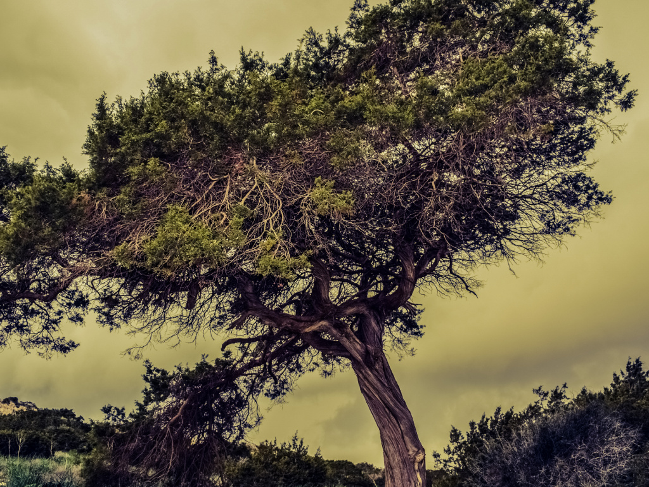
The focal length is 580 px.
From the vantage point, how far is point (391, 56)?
12203 millimetres

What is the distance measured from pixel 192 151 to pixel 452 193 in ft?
16.0

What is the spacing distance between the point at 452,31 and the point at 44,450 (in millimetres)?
14569

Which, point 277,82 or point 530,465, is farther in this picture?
point 530,465

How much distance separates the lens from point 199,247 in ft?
30.7

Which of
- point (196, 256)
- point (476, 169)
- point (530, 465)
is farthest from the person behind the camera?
point (530, 465)

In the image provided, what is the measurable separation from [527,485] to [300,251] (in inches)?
298

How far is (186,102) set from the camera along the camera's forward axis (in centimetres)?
1087

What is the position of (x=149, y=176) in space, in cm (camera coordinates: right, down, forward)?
(-316, -121, 1037)

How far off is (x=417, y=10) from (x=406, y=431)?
8.64 m

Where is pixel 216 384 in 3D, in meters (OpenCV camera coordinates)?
(-2.60, 3.39, 13.84)

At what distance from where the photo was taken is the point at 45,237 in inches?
396

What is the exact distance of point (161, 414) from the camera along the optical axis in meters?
13.5

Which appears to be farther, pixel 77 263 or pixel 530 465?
pixel 530 465

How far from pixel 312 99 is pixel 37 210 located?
5237 mm

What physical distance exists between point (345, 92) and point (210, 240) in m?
4.21

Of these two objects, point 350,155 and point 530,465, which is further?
point 530,465

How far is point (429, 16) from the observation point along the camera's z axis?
12.0m

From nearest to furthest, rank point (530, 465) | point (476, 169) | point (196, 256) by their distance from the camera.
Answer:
1. point (196, 256)
2. point (476, 169)
3. point (530, 465)

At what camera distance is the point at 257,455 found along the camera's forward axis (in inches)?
629

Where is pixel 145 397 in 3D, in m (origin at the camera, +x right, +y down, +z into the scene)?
(-4.36, 3.74, 13.99)

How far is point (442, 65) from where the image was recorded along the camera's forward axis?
11867 mm

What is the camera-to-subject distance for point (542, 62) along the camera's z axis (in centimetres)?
1016
